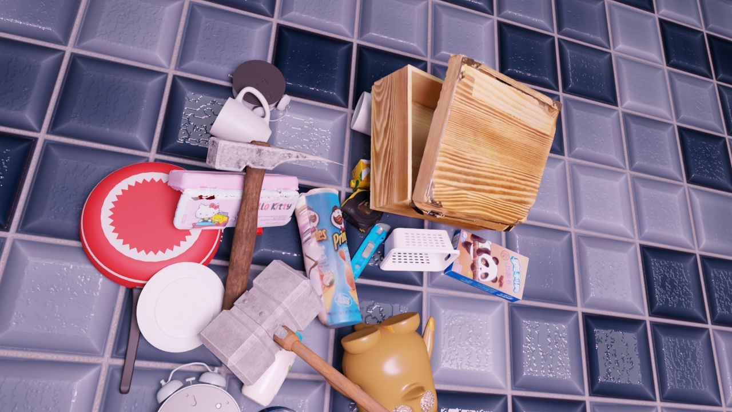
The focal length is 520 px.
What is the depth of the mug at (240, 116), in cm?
91.0
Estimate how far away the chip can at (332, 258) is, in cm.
87.3
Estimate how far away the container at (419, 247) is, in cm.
93.4
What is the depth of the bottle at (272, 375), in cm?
81.3
